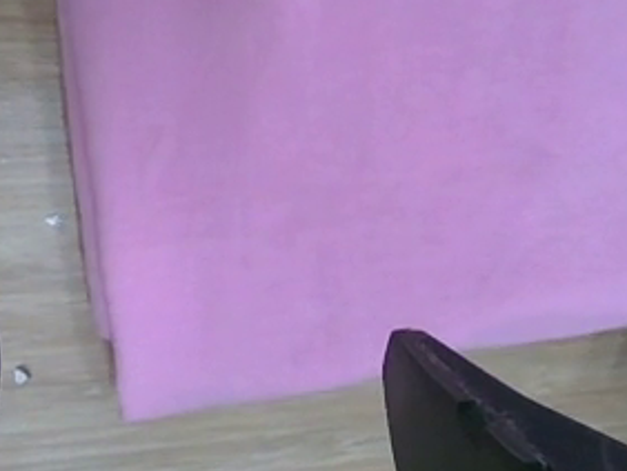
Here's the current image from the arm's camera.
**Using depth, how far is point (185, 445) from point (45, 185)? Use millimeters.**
109 millimeters

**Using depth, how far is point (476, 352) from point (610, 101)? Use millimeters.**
108 millimeters

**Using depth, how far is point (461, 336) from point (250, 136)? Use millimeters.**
100 millimeters

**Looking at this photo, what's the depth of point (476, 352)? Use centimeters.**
33 centimeters

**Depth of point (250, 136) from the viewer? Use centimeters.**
23 centimeters

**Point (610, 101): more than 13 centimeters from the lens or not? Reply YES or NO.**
YES

